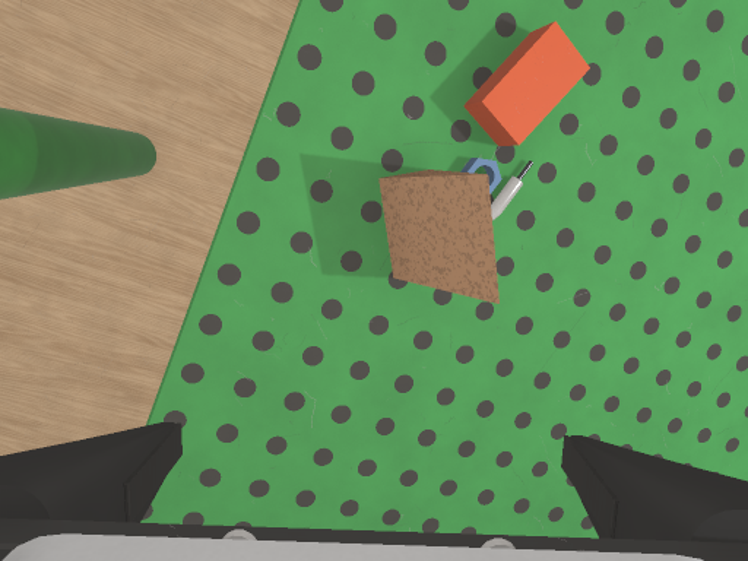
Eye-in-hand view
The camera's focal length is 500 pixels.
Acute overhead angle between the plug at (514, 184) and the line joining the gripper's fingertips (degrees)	54
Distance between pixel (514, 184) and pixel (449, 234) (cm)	9.8
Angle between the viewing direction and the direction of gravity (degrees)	19
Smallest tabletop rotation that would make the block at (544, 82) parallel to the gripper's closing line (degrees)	48
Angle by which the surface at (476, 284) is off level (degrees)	69
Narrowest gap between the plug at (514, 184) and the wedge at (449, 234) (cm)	4.0
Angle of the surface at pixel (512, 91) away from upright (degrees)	90
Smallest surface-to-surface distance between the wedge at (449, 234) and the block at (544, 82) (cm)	5.1
